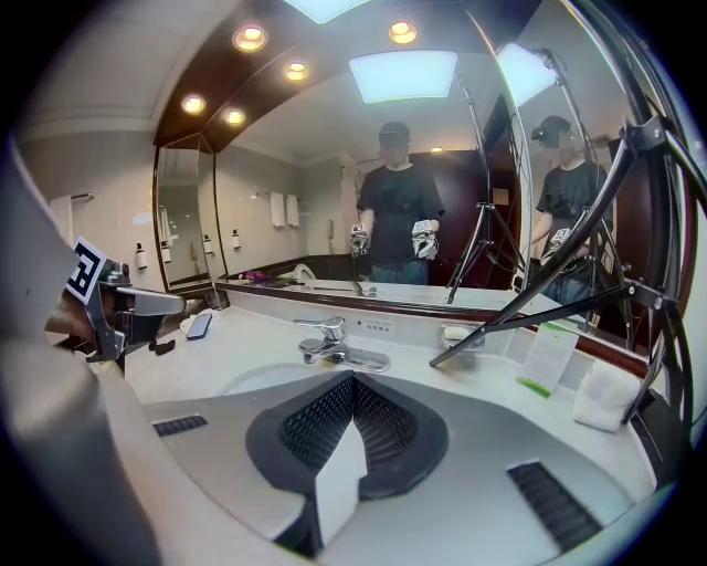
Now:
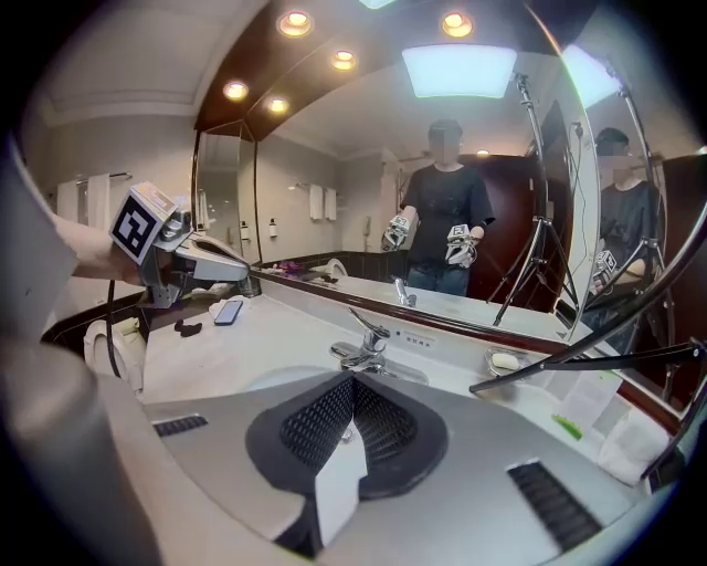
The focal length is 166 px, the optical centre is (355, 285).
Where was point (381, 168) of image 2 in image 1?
[340, 171]
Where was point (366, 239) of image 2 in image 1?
[330, 242]
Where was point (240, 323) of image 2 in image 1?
[211, 335]
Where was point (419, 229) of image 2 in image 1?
[375, 227]
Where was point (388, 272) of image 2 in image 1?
[356, 272]
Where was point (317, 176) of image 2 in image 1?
[277, 183]
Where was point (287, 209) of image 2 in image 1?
[249, 219]
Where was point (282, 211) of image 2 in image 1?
[244, 221]
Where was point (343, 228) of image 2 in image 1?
[306, 233]
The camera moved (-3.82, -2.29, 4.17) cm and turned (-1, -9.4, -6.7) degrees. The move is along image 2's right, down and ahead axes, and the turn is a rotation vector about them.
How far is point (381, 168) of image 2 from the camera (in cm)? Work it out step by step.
In image 1: (340, 171)
Lens distortion: too large to triangulate
Estimated depth ~ 168.3 cm
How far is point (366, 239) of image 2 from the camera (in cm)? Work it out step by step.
In image 1: (330, 242)
Lens distortion: small
Without the rotation = (330, 242) rotated by (1, 9.4, 6.7) degrees = (363, 238)
Disparity in x = 363 - 366 = -3 px, too small to triangulate
Estimated depth ~ 200.2 cm
